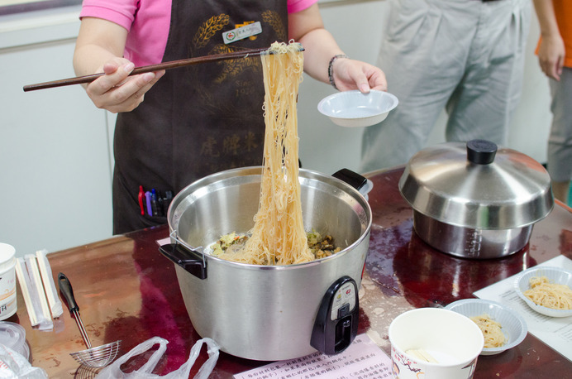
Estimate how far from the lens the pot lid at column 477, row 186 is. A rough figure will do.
About 5 feet

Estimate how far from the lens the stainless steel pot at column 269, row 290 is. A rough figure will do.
About 4 feet

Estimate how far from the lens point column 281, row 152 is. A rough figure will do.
About 4 feet

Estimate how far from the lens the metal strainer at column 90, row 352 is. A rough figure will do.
About 4 feet

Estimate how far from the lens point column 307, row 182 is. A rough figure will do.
About 4 feet

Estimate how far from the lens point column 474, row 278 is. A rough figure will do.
About 5 feet

